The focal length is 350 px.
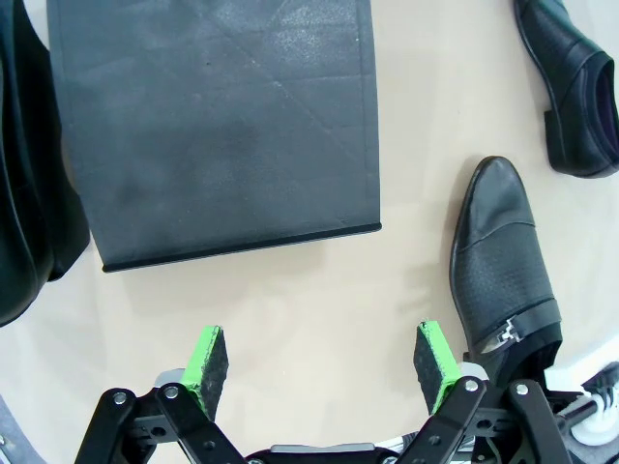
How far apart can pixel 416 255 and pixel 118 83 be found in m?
0.29

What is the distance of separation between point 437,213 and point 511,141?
0.399ft

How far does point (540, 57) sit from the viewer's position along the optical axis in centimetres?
28.7

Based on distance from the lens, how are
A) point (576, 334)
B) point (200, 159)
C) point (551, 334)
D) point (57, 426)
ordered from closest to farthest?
point (200, 159)
point (551, 334)
point (57, 426)
point (576, 334)

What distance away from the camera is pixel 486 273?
0.974 feet

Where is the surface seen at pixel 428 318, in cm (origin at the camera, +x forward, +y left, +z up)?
(34.8, -12.6, -8.7)

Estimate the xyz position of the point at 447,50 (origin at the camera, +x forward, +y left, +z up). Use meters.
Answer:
(0.295, -0.137, 0.184)

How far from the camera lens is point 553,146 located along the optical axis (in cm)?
31.8

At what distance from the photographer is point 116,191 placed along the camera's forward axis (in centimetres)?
21.1

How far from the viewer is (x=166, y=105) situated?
195 millimetres

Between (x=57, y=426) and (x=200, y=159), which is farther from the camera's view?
(x=57, y=426)

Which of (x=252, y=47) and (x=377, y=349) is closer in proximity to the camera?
(x=252, y=47)

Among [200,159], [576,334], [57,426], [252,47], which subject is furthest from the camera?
[576,334]

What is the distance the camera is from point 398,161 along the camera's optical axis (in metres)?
0.31

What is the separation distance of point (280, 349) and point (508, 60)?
1.288 ft

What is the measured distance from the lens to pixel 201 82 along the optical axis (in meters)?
0.19

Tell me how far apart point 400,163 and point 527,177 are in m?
0.16

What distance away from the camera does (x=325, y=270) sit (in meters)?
0.32

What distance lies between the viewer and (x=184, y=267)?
0.30m

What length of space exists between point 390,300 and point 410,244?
5.9 cm

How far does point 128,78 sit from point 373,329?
1.003 feet

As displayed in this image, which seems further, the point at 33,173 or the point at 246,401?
the point at 246,401

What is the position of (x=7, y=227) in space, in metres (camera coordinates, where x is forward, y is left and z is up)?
(0.158, 0.188, 0.005)
